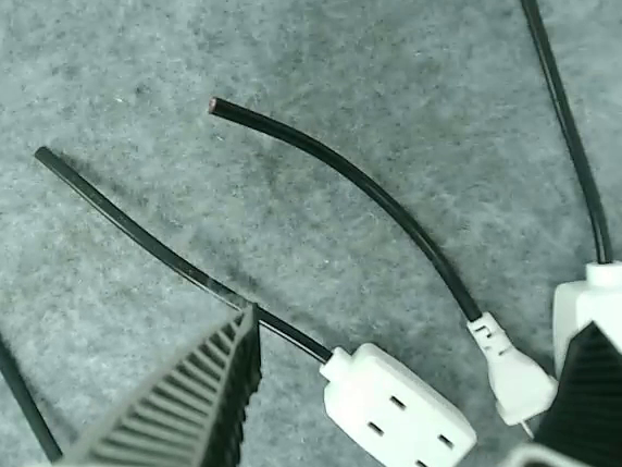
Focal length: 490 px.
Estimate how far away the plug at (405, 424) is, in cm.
16.1
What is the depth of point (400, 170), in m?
0.17
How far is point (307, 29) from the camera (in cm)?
16.2
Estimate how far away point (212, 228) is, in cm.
17.8
